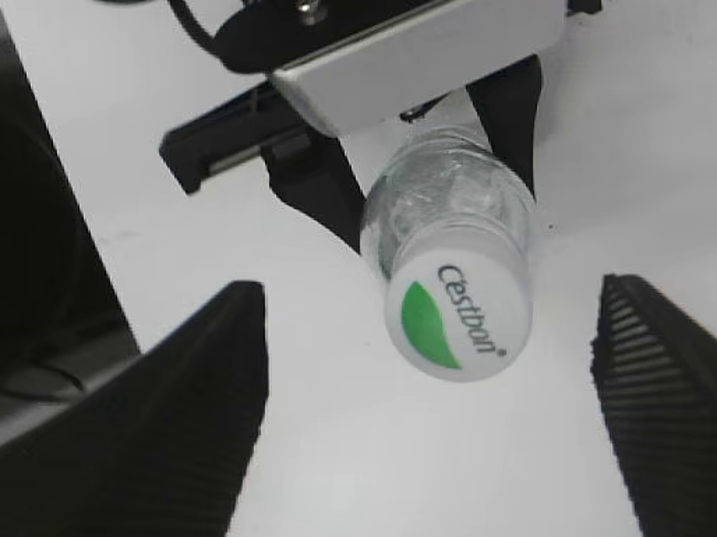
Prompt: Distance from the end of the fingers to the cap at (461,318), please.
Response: Approximately 19 mm

